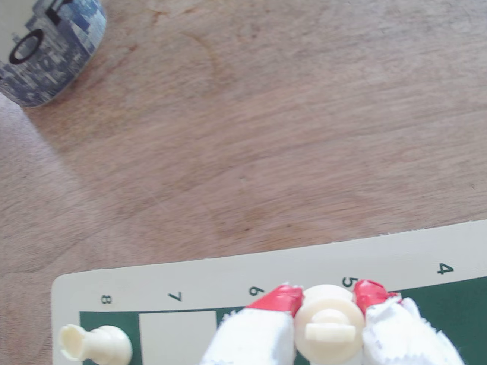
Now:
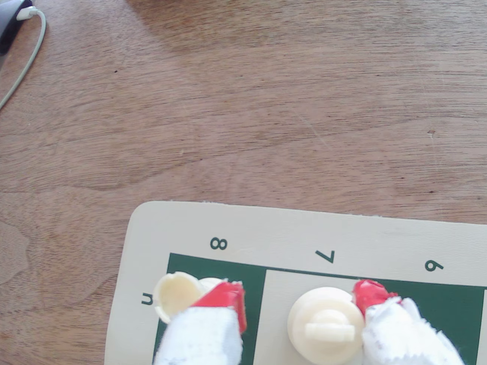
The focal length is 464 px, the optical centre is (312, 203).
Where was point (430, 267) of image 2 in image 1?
[254, 292]
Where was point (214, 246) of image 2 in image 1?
[104, 302]
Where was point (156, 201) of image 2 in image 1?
[64, 275]
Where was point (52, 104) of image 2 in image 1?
out of view
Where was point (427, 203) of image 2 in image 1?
[244, 239]
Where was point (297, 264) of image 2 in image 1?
[157, 306]
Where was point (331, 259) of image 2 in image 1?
[179, 298]
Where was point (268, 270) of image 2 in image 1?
[140, 314]
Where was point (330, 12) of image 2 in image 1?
[161, 90]
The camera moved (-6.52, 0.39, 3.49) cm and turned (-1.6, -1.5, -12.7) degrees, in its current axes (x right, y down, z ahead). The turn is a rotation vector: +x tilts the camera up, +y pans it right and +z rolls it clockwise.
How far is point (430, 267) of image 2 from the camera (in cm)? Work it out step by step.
Match in image 1: (254, 292)
Lens distortion: too large to triangulate
Estimated depth ≈ 14.9 cm
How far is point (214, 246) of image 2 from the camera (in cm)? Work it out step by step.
Match in image 1: (104, 302)
Lens distortion: too large to triangulate
Estimated depth ≈ 16.0 cm
